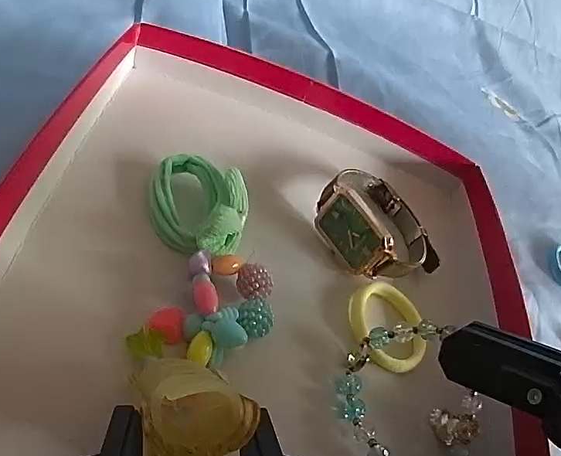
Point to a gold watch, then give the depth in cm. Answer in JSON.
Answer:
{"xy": [366, 234], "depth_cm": 19.5}

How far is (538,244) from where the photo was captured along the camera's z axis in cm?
29.2

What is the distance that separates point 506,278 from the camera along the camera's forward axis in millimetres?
215

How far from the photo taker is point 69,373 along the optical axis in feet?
0.409

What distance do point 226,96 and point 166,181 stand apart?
8.9 cm

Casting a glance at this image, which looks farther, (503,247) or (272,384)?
(503,247)

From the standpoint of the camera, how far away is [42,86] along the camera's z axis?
0.755ft

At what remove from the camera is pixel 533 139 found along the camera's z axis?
1.273ft

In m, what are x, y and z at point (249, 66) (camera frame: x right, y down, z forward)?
(-0.014, -0.087, 0.245)

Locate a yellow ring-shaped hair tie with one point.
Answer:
(389,327)

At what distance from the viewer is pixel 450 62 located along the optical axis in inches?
16.56

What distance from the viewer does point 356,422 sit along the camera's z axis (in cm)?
15.4

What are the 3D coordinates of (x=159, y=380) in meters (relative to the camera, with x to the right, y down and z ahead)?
(-0.030, 0.038, 0.111)

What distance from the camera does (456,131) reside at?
0.322 meters

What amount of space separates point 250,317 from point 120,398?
0.168 feet

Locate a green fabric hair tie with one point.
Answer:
(196, 203)

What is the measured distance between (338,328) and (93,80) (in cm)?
14.2

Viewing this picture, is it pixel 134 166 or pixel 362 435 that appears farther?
pixel 134 166

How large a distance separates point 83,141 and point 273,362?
0.120 meters

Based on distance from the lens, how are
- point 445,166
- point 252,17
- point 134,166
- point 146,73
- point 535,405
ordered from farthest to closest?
point 252,17 > point 445,166 > point 146,73 > point 134,166 > point 535,405
